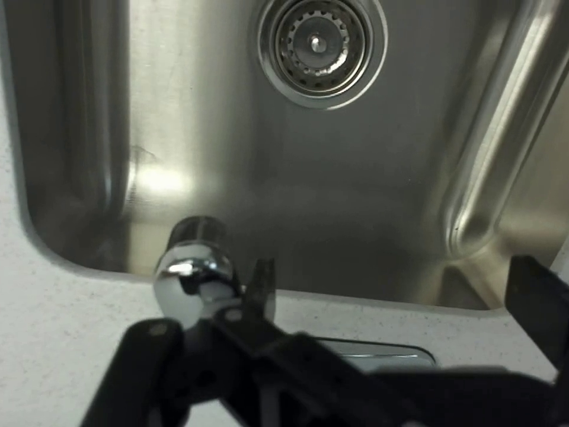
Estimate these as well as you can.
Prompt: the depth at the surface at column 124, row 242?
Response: 15.3 inches

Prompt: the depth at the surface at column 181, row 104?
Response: 16.3 inches

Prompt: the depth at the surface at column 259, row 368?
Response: 3.8 inches

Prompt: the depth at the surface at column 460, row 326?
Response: 13.7 inches

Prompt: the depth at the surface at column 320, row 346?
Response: 3.7 inches

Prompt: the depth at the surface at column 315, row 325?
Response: 13.4 inches

